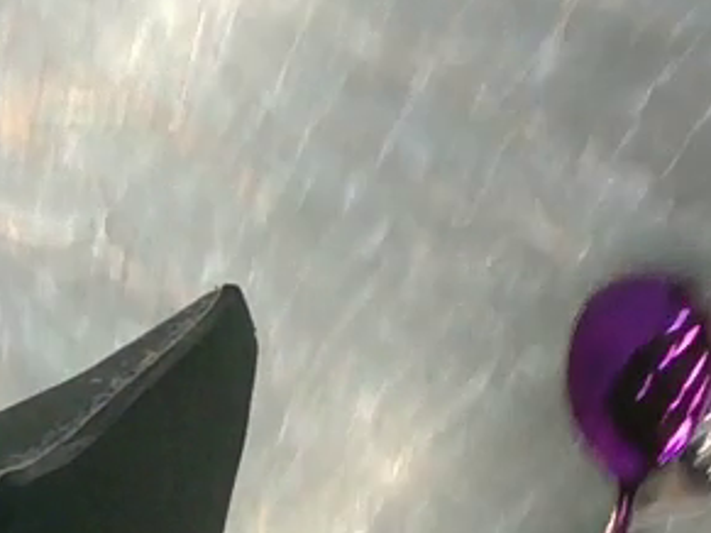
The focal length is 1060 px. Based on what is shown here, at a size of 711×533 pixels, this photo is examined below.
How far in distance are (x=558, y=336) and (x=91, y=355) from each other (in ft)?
0.411

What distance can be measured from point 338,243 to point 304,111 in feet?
0.117

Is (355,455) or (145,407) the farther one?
(355,455)

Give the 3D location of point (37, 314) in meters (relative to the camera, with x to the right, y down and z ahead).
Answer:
(-0.083, 0.012, 0.299)

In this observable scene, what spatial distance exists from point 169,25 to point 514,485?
0.152 meters

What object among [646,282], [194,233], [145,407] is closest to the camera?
[145,407]

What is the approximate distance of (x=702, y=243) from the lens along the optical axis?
0.268 meters

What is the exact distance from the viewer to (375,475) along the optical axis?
29.2 cm

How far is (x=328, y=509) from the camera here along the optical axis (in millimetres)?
295

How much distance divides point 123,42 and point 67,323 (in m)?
0.077

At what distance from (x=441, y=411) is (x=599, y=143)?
83 millimetres

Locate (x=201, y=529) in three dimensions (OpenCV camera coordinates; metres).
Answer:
(-0.017, 0.031, 0.130)

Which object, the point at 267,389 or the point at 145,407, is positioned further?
the point at 267,389

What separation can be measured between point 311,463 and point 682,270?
0.369ft

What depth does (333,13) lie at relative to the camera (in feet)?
0.898

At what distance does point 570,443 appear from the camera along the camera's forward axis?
28.2 cm

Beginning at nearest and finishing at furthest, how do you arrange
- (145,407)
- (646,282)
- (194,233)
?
(145,407) < (646,282) < (194,233)

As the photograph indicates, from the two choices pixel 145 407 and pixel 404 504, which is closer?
pixel 145 407

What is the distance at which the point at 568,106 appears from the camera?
0.268 m

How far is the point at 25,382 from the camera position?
0.994 ft

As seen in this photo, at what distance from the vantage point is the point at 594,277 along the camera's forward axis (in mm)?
274

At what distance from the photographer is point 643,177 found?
0.878 feet

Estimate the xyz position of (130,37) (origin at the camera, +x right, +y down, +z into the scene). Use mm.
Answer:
(-57, -60, 283)
